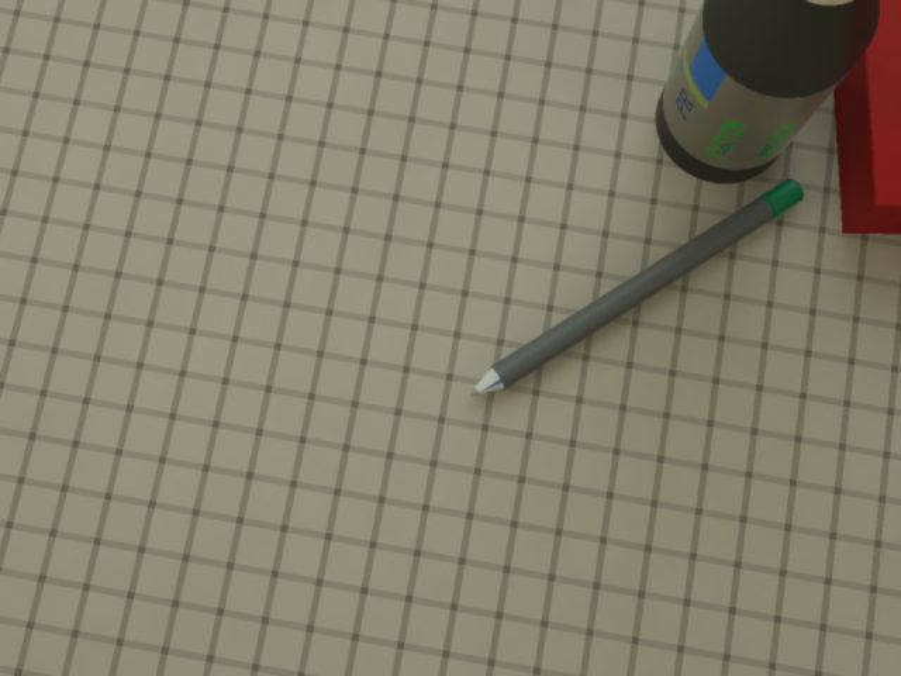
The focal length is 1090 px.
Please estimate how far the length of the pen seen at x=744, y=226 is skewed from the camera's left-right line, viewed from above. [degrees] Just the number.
33
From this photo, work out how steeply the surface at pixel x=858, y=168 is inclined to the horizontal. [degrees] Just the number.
90
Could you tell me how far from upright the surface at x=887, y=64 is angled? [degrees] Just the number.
90
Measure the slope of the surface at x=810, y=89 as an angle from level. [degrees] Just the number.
90
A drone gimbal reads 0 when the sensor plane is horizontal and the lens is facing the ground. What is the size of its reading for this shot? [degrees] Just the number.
12
